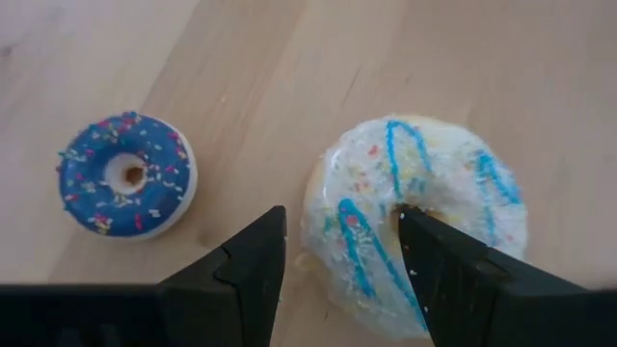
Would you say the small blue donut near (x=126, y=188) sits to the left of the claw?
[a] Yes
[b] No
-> a
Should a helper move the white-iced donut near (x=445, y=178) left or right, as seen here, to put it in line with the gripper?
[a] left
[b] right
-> a
